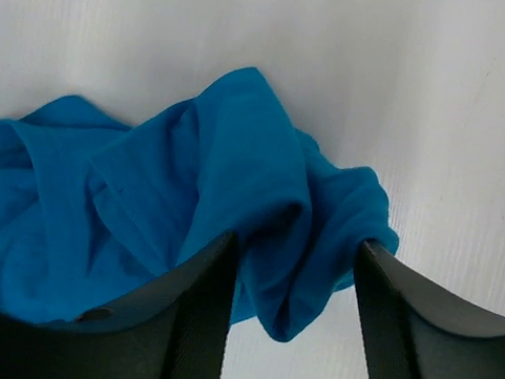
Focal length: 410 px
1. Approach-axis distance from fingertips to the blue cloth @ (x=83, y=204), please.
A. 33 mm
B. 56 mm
B
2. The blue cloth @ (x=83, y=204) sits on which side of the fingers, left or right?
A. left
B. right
A
